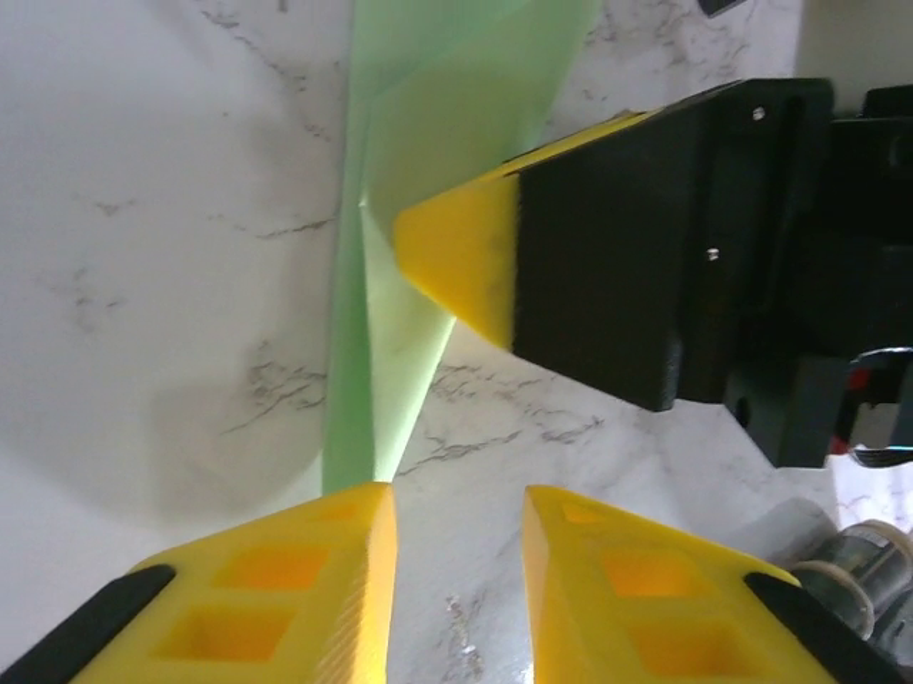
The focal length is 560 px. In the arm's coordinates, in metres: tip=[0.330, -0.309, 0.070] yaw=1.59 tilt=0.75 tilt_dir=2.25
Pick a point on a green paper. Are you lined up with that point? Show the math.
Green paper: at (454, 81)
Going straight down, the gripper lands at: (327, 440)
Gap right in the image ≈ 0.037 m
Gap up in the image ≈ 0.094 m
Image right, in the arm's axes = (cos(yaw), sin(yaw)) = (cos(1.59), sin(1.59)) = (-0.019, 1.000)
Image up, in the arm's axes = (-sin(yaw), cos(yaw)) = (-1.000, -0.019)
Move = gap right × image right + gap up × image up = 0.037 × (-0.019, 1.000) + 0.094 × (-1.000, -0.019) = (-0.095, 0.035) m
Goal = tip + move = (0.330, -0.309) + (-0.095, 0.035) = (0.235, -0.274) m
Length of the move = √((-0.095)² + 0.035²) = 0.101 m
Lined up (within 0.02 m)? 0.101 ≥ 0.02, so no
